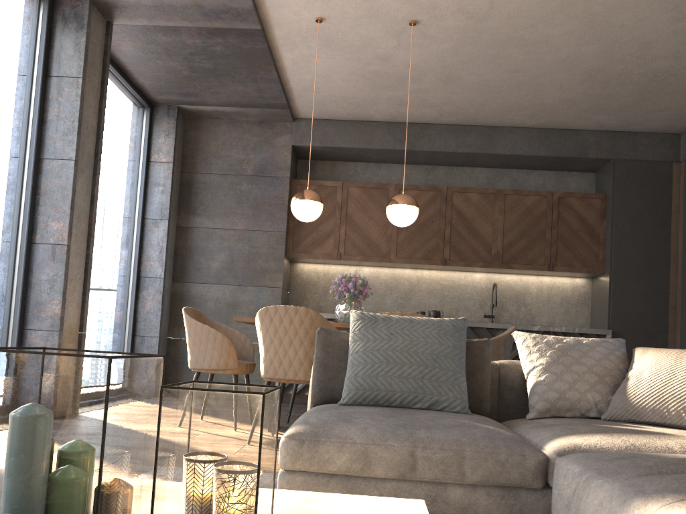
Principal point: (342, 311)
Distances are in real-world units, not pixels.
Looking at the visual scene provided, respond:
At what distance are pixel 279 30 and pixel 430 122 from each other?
2209mm

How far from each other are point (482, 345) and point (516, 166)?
4.60 meters

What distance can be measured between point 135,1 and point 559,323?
5.13 m

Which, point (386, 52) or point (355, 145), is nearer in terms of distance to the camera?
point (386, 52)

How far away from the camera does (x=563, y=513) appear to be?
5.31 feet

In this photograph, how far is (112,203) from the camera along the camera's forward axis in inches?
214

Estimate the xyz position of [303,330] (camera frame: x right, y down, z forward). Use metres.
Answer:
(-0.23, 0.12, 3.45)

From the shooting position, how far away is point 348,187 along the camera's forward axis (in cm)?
646

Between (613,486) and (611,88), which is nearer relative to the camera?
(613,486)

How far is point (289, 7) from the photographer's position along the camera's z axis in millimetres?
4303

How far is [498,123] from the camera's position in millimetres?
6208

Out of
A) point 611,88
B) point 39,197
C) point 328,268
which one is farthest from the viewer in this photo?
point 328,268

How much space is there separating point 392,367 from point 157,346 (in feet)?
13.6

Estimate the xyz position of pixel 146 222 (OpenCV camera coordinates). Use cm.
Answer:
(-201, -91, 606)

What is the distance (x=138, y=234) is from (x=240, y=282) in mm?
1133

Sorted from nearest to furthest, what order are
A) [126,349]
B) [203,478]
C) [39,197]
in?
[203,478] < [39,197] < [126,349]

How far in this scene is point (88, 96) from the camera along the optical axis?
171 inches

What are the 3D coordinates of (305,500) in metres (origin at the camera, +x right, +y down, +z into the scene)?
(-0.07, 0.35, 1.11)

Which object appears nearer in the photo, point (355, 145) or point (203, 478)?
point (203, 478)

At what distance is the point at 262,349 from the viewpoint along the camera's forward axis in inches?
140

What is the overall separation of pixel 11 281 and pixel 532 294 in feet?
16.7

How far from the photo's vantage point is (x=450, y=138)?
6.30 metres

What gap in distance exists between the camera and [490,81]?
17.3ft
